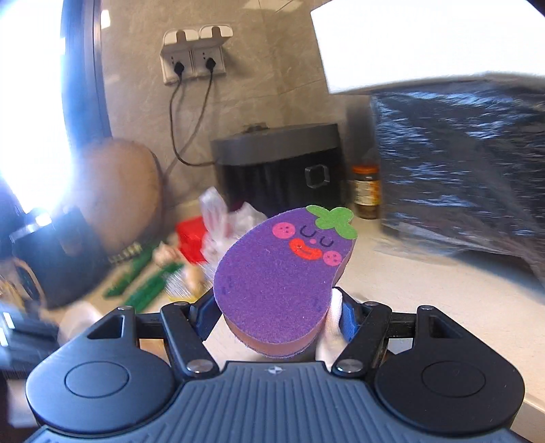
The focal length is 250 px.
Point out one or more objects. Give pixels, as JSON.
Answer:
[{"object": "fuzzy purple eggplant-shaped sponge", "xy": [276, 272]}]

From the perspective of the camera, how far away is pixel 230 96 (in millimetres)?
727

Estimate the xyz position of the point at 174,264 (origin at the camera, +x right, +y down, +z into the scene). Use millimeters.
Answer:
(-201, 67, 481)

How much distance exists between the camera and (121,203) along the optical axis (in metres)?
0.555

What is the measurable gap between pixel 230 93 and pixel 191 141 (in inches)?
8.12

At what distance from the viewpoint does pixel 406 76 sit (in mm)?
256

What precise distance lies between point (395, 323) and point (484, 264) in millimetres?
353

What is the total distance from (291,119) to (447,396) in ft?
2.820

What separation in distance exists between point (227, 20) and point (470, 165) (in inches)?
33.54

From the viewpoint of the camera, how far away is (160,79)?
60.5 cm

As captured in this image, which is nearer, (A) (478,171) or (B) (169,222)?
(A) (478,171)

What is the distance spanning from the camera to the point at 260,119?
79.6 centimetres

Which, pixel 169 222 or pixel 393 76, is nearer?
pixel 393 76

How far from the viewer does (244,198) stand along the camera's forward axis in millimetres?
513

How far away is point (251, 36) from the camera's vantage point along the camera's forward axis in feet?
2.262

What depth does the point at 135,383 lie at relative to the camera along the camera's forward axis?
0.044 metres

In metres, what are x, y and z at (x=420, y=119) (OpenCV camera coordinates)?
(0.207, -0.158, 0.287)
